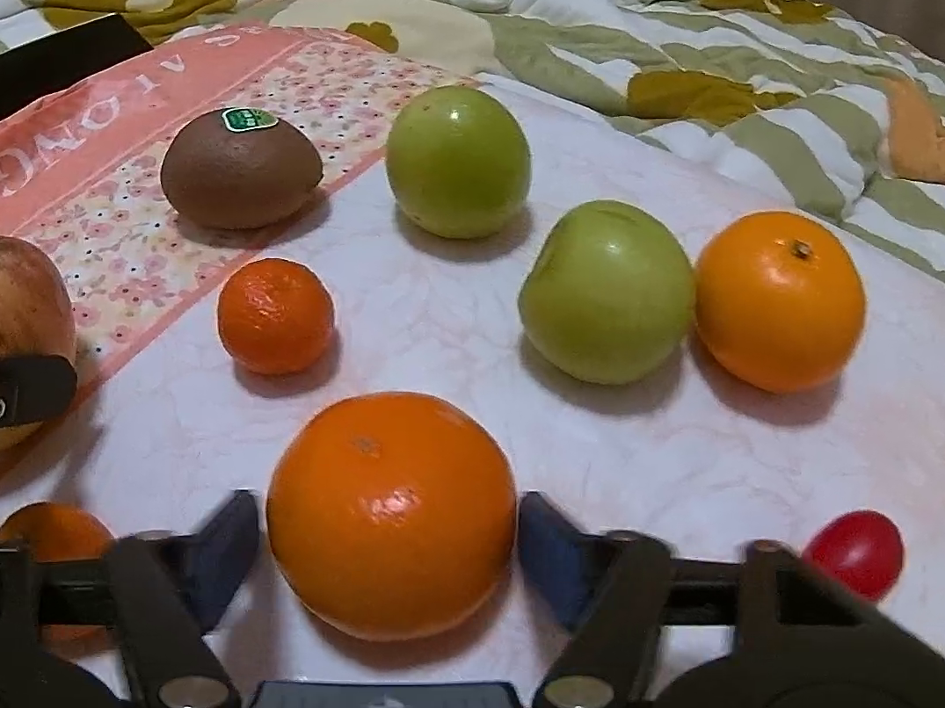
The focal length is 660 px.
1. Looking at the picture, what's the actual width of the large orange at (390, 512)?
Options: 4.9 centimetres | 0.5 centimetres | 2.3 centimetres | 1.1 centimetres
4.9 centimetres
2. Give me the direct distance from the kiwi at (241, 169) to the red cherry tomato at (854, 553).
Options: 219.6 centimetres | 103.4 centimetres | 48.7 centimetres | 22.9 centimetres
22.9 centimetres
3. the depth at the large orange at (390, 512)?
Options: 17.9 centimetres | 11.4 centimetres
11.4 centimetres
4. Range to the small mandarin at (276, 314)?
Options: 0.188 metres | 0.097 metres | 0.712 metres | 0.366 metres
0.188 metres
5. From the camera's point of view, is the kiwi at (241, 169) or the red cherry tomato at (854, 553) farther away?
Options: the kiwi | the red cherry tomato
the kiwi
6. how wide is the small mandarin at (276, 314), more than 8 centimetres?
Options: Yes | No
No
